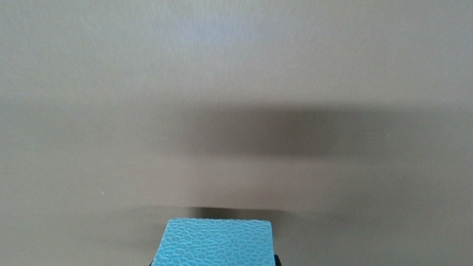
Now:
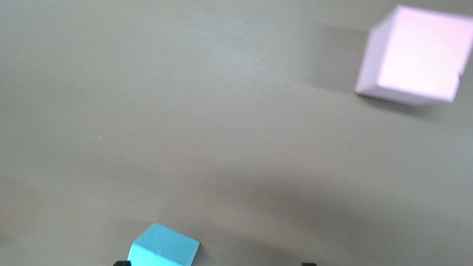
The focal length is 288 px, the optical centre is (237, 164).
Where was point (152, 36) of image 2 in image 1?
out of view
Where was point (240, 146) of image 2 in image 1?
[238, 30]
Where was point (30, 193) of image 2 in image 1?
out of view
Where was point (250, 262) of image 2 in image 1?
[318, 228]
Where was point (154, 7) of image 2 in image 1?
out of view
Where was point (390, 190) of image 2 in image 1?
out of view
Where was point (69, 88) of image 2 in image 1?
out of view
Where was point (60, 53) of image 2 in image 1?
out of view
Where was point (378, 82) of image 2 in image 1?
out of view
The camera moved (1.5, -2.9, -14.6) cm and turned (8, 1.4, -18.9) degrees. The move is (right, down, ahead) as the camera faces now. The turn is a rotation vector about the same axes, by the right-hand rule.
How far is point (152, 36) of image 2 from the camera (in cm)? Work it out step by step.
Match in image 1: out of view, so can't triangulate
Estimated depth ≈ 31.1 cm
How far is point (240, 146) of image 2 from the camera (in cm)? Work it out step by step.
Match in image 1: (238, 30)
Lens distortion: small
Corrected for the turn = (238, 30) rotated by (-8, -1.4, 18.9) degrees = (266, 82)
Shift in y = 82 − 146 = -64 px
Pixels from centre = 82 − 164 = -82 px
Depth = (focal length × move down − pixels from centre × move ahead) ÷ shift = (288 × (-2.9) − (-82) × (-14.6)) ÷ (-64) = (-835.2 − 1197.2) ÷ (-64) = -2032.4 ÷ (-64) = 31.8 cm
